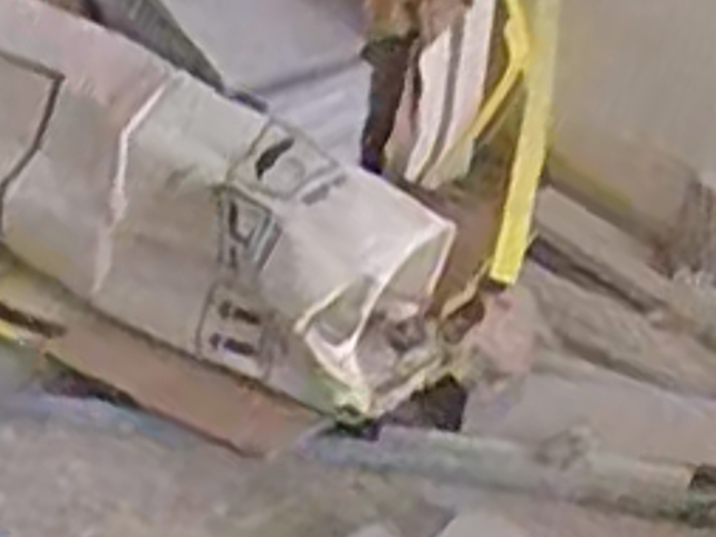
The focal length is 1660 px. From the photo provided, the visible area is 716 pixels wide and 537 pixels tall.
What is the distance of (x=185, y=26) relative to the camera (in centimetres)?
87.5

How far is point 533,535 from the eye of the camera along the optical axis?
2.456ft

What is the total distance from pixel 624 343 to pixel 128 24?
1.007ft

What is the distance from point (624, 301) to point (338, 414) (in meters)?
0.20

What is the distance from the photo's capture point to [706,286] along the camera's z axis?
0.90 m

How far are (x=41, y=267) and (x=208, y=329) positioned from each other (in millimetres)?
106

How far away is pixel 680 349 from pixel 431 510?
178 mm

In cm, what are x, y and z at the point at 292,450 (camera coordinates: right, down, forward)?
(-3.1, 8.7, 79.7)

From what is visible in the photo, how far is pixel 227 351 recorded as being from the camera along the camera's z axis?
79.6 centimetres

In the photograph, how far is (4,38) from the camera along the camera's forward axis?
0.89 meters

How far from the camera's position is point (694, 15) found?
2.970 feet

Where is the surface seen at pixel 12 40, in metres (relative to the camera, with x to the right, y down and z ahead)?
(-0.177, -0.117, 0.883)

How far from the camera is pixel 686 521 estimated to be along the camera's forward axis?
762 mm

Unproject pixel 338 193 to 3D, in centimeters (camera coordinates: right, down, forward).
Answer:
(-0.9, -3.4, 76.6)

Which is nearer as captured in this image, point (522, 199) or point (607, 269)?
point (522, 199)

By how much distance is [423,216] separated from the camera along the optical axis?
0.81 meters

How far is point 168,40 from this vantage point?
2.832 ft

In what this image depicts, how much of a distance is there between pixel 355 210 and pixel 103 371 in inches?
6.04

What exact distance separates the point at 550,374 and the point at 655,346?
6.5 centimetres

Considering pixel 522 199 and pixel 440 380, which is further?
pixel 440 380

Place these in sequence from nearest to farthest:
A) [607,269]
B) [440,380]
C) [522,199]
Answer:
[522,199], [440,380], [607,269]

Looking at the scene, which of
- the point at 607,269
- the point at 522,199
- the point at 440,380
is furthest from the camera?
the point at 607,269

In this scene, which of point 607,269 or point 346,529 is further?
point 607,269
